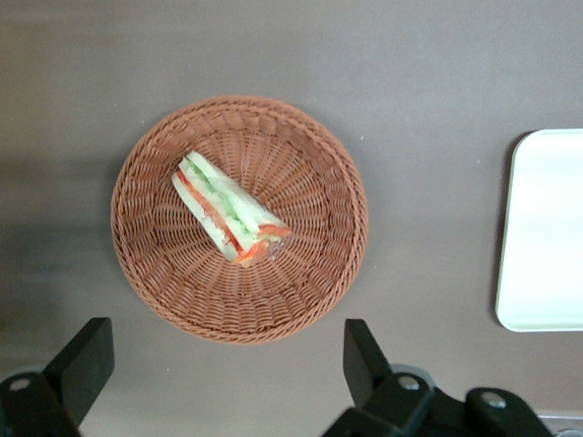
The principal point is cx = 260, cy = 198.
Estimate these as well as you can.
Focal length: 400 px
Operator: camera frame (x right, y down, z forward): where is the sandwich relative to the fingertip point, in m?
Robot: -0.021, -0.044, 0.238
